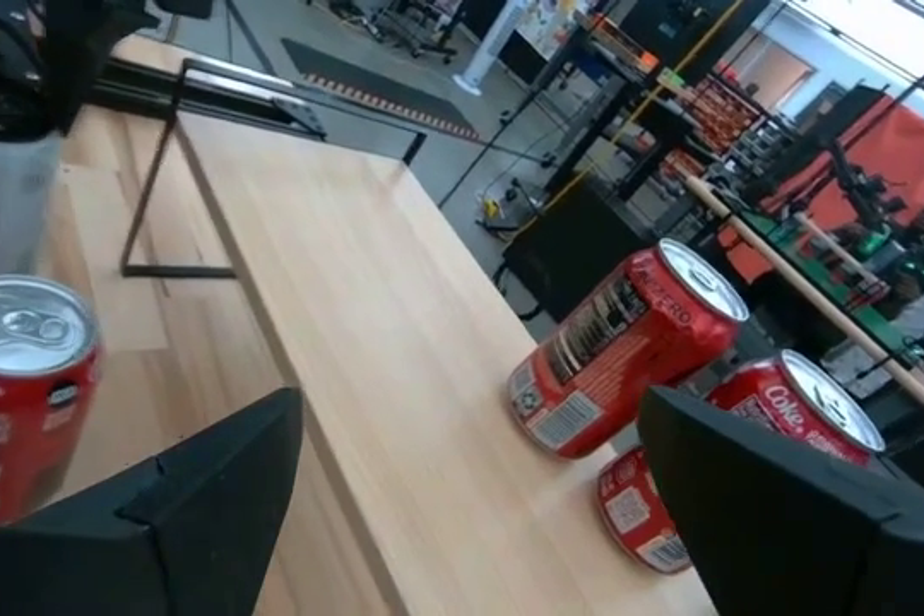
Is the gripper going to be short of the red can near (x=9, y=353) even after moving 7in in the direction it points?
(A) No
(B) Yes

A

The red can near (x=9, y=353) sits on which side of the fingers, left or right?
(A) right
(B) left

B

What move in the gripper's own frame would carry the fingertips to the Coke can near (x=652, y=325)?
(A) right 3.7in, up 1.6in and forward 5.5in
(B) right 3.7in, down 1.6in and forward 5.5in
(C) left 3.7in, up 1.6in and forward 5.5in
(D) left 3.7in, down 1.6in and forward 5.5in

B

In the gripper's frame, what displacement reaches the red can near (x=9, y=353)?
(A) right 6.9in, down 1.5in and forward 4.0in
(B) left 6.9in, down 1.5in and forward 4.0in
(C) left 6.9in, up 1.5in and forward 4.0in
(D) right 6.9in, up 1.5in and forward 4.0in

B

